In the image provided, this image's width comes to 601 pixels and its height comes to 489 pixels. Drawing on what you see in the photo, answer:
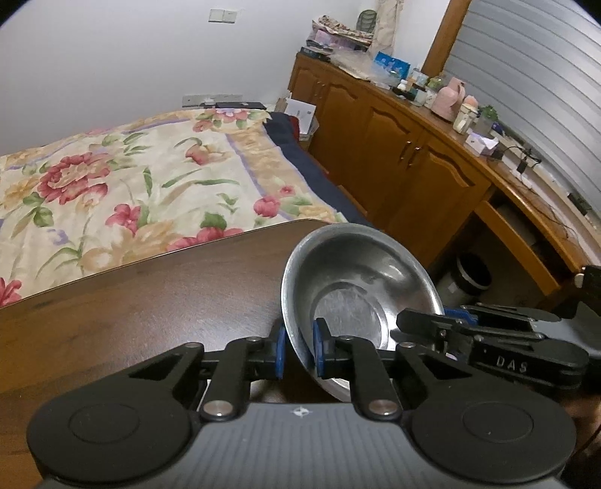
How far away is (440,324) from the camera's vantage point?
0.579ft

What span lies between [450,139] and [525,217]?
0.451 m

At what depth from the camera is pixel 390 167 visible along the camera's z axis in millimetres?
1253

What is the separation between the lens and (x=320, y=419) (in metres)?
0.058

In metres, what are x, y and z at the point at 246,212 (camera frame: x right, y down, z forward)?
(-0.140, -0.124, 0.684)

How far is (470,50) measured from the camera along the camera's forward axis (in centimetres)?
103.5

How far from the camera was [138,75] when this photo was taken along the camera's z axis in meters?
1.163

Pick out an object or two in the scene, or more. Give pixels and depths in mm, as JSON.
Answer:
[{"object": "stainless steel bowl", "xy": [357, 296], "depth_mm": 222}, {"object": "dark wooden table", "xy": [150, 301], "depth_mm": 189}, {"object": "floral bedspread", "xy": [131, 176], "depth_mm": 660}]

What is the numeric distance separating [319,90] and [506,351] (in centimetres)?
177.6

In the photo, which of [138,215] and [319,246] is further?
[138,215]

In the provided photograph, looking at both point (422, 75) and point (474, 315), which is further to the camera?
point (422, 75)

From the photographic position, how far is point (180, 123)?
2.887 feet

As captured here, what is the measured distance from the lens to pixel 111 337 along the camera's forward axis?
161 mm

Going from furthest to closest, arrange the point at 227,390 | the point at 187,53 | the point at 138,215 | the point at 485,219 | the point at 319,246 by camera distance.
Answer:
the point at 187,53, the point at 485,219, the point at 138,215, the point at 319,246, the point at 227,390

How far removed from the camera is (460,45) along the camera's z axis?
1.067 m

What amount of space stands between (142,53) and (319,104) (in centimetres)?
114.8

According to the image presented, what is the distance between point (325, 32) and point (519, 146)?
4.390 feet

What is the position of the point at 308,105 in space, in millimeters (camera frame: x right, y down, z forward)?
(33, -984, 1578)
